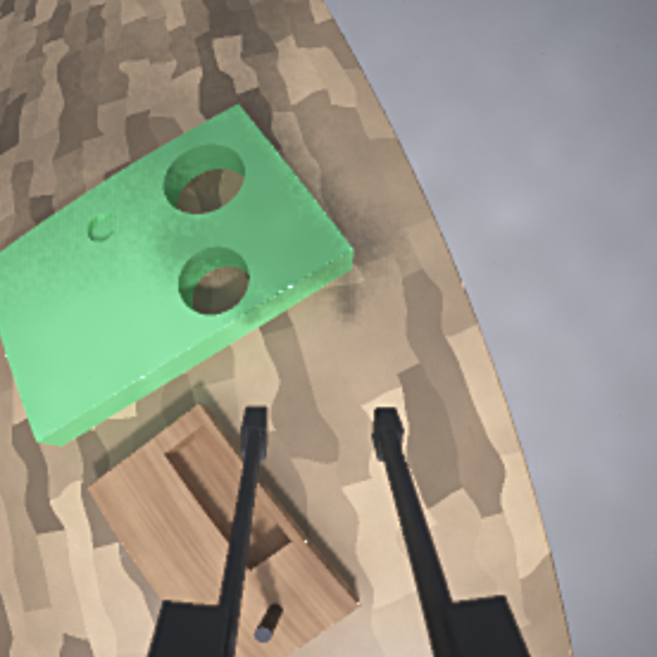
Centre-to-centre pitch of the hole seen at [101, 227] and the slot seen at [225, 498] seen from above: 17 centimetres
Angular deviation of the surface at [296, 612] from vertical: 89°
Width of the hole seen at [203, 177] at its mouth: 5 centimetres
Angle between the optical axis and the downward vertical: 17°
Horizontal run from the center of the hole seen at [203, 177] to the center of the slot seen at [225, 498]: 18 centimetres
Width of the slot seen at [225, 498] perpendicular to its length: 3 centimetres
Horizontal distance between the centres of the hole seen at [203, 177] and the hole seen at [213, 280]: 7 centimetres
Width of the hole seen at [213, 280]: 4 centimetres
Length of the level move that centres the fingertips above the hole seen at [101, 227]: 18 centimetres
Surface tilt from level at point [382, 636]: 0°
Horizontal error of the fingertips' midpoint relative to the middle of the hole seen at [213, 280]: 10 centimetres
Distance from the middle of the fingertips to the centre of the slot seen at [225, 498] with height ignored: 6 centimetres
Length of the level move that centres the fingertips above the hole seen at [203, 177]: 17 centimetres
